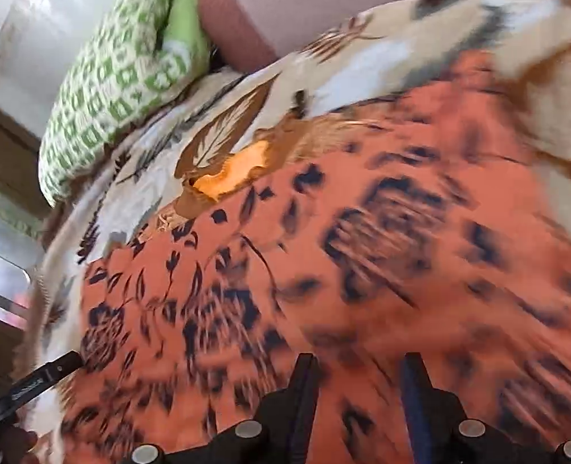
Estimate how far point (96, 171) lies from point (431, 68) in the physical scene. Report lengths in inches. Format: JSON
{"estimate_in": 21}

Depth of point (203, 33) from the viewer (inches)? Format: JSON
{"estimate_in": 20}

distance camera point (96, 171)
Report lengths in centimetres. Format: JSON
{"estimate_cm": 54}

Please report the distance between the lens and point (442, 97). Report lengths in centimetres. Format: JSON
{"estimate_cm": 19}

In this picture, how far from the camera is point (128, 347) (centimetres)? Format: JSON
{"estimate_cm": 26}

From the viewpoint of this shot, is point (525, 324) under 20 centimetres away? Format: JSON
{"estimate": true}

